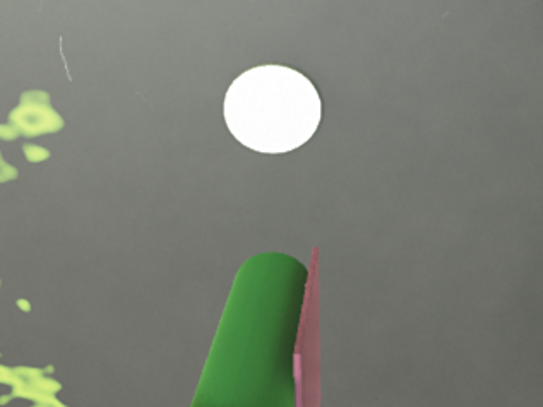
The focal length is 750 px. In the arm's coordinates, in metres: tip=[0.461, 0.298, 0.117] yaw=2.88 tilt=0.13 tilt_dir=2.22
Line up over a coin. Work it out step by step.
Coin: at (273, 108)
Spot straight below the gripper: (375, 26)
Error right in the picture ≈ -0.028 m
Error up in the picture ≈ -0.021 m
Picture right, in the arm's axes = (cos(yaw), sin(yaw)) = (cos(2.88), sin(2.88)) = (-0.966, 0.259)
Picture up, in the arm's axes = (-sin(yaw), cos(yaw)) = (-0.259, -0.966)
Move = error right · picture right + error up · picture up = -0.028 · (-0.966, 0.259) + (-0.021) · (-0.259, -0.966) = (0.032, 0.013) m
New position = tip + move = (0.461, 0.298) + (0.032, 0.013) = (0.493, 0.311) m
Distance to move = √(0.032² + 0.013²) = 0.035 m
Lined up before the move (within 0.02 m)? 0.035 ≥ 0.02, so no
